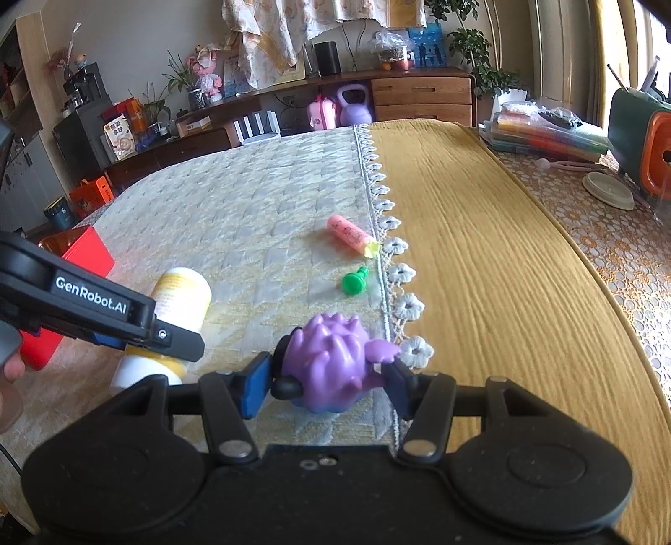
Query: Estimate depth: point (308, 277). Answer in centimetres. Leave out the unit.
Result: 24.8
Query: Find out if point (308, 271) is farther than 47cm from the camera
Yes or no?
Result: No.
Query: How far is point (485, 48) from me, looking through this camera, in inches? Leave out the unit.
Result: 43.7
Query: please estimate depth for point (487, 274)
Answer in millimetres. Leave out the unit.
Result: 216
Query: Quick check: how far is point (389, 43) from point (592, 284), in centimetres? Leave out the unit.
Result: 158.0
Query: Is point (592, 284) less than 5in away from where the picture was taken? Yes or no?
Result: No.
